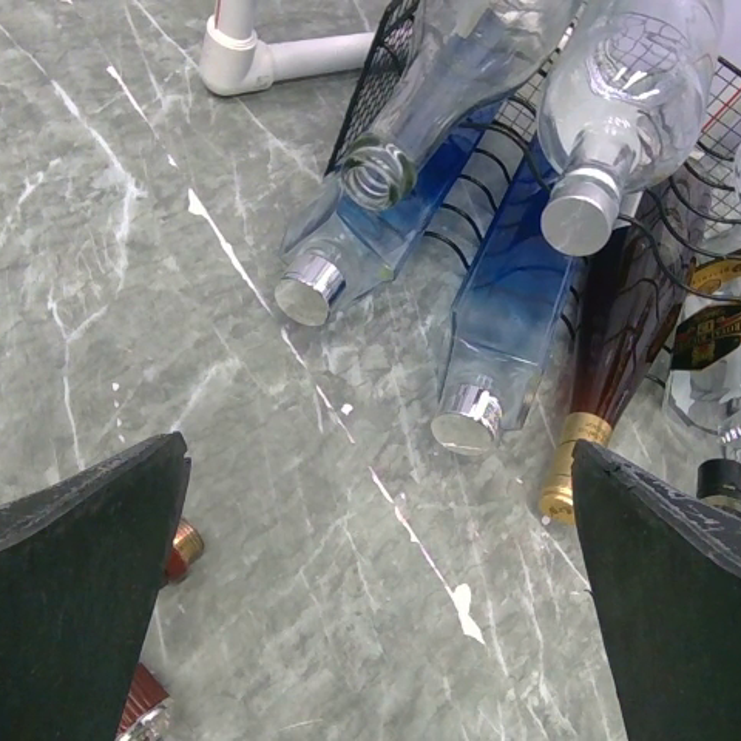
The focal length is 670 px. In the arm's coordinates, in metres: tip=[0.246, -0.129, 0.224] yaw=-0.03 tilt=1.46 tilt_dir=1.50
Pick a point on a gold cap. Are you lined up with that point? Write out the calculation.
Gold cap: pixel (553, 500)
Where the gripper would land if lowered vertically: (228, 630)
Gap right in the picture ≈ 0.167 m
Gap up in the picture ≈ 0.079 m
Picture right, in the arm's axes = (cos(yaw), sin(yaw)) = (cos(-0.03), sin(-0.03)) = (1.000, -0.030)
Picture up, in the arm's axes = (-sin(yaw), cos(yaw)) = (0.030, 1.000)
Move = gap right × picture right + gap up × picture up = 0.167 × (1.000, -0.030) + 0.079 × (0.030, 1.000) = (0.169, 0.074) m
New position = tip + move = (0.246, -0.129) + (0.169, 0.074) = (0.415, -0.055) m
Distance to move = √(0.169² + 0.074²) = 0.184 m
Lined up (within 0.02 m)? 0.184 ≥ 0.02, so no
